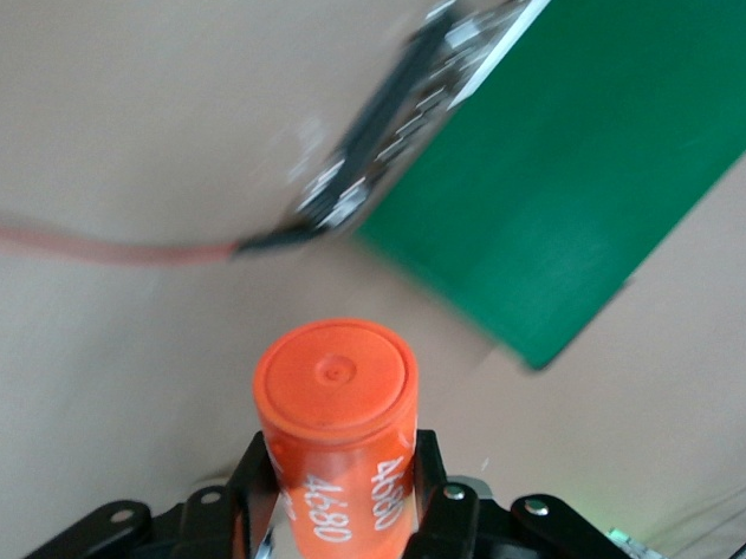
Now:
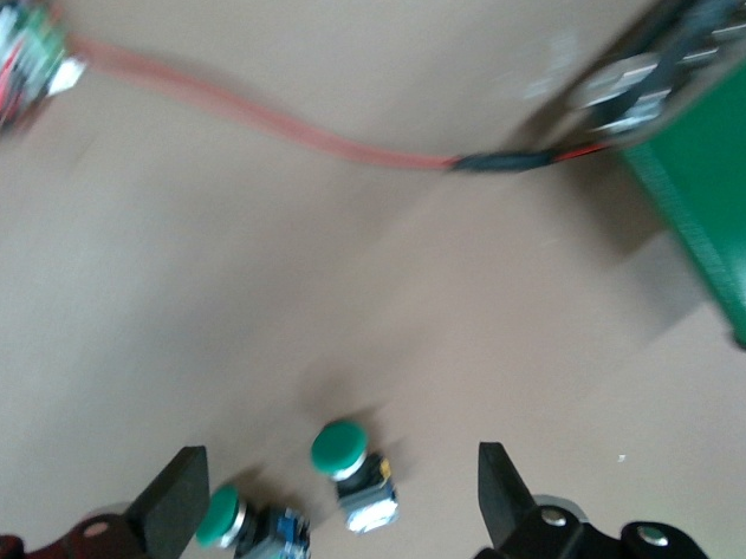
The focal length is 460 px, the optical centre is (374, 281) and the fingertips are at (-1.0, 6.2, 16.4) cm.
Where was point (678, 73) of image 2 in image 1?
[374, 167]
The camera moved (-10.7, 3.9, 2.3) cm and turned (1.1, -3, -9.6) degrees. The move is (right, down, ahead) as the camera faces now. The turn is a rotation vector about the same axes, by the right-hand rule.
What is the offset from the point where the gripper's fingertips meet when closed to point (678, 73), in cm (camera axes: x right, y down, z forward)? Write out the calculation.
In image 1: (374, 167)
Lens distortion: small
With the camera's turn undone = (374, 167) rotated by (-1.1, 3, 9.6) degrees = (416, 180)
Disparity in x = 416 − 678 = -262 px
Pixels from centre = 416 − 374 = 42 px
Depth = (focal length × move right − pixels from centre × move ahead) / disparity = (460 × (-10.7) − 42 × 2.3) / (-262) = (-4922 − 96.6) / (-262) = -5018.6 / (-262) = 19.2 cm
Right of the camera ≈ 12.8 cm
Down from the camera ≈ -8.8 cm
From the fingertips = (right, down, depth) − fingertips = (12.8, -8.8, 19.2) − (-1.0, 6.2, 16.4) = (13.8, -15.0, 2.8) cm
Would the fingertips close on that exact spot? no
